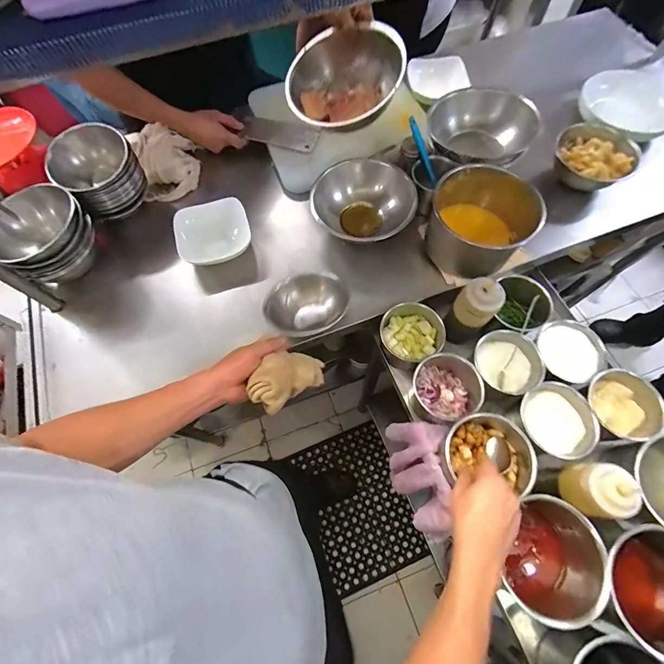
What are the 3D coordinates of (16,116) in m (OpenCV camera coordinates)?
(-0.591, -0.403, 0.646)

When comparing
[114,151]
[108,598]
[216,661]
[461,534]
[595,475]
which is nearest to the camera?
[108,598]

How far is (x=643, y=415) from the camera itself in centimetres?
60.4

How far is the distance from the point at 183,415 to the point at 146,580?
0.279 meters

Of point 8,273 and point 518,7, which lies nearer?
point 8,273

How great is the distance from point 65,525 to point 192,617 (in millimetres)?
100

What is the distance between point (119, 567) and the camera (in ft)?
0.650

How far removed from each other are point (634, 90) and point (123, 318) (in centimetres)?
126.4

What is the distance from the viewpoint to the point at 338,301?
0.637 meters

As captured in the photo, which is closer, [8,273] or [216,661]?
[216,661]

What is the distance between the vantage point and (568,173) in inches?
29.43

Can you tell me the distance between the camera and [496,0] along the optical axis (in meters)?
1.454

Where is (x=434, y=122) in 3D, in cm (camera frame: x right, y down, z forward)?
(23.4, -47.7, 78.6)

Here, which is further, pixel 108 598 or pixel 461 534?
pixel 461 534

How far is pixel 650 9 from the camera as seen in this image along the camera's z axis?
136.3cm

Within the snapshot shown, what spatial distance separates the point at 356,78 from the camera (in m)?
0.702

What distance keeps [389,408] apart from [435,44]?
1146 millimetres

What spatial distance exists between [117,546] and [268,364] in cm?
32.8

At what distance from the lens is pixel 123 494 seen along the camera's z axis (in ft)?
0.791

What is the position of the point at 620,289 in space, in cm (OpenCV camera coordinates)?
(126.1, -18.4, 151.2)

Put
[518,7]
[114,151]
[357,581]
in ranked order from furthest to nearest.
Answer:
[518,7], [357,581], [114,151]

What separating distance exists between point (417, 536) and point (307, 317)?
98.4cm

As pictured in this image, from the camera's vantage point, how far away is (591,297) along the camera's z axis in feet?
4.438
